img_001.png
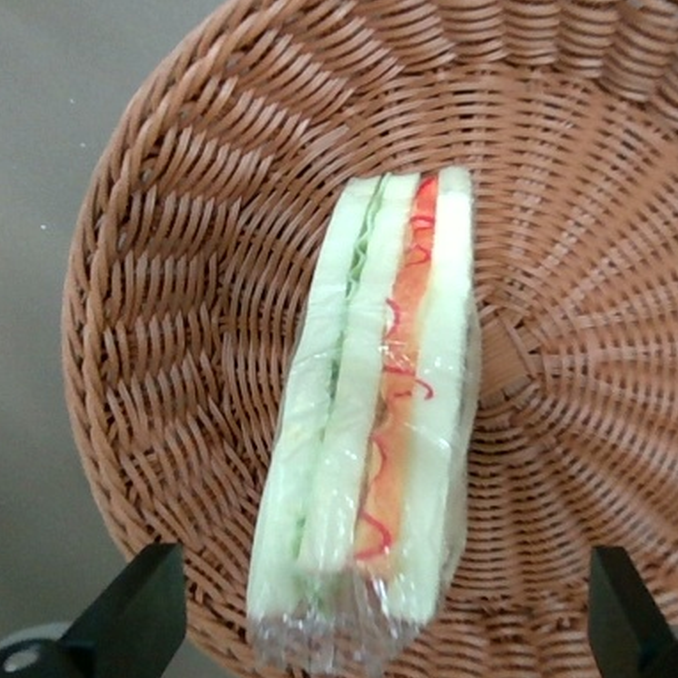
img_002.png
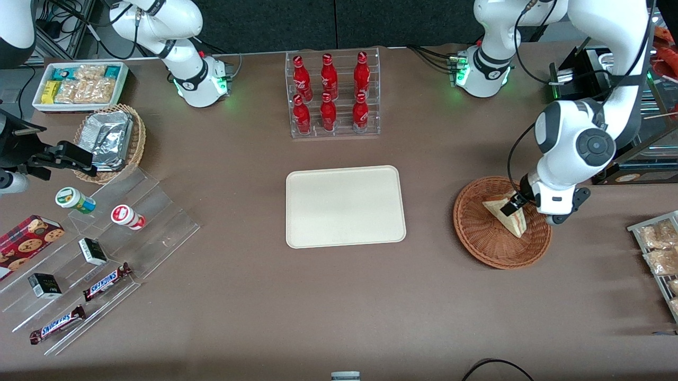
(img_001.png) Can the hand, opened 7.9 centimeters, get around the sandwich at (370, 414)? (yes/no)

Yes

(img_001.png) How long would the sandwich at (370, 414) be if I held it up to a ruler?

About 14.9 centimeters

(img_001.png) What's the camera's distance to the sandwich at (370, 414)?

About 18.8 centimeters

